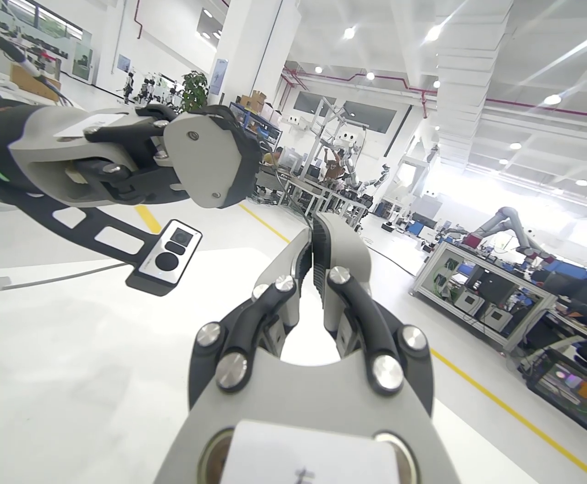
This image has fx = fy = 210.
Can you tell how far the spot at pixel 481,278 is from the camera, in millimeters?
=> 2948 mm
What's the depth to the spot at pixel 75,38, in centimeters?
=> 467.5 cm
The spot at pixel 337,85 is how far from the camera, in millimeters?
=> 6772 mm
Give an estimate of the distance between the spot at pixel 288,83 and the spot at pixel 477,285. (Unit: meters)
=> 7.632 m
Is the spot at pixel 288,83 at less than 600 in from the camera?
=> yes
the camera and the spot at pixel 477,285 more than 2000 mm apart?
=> yes
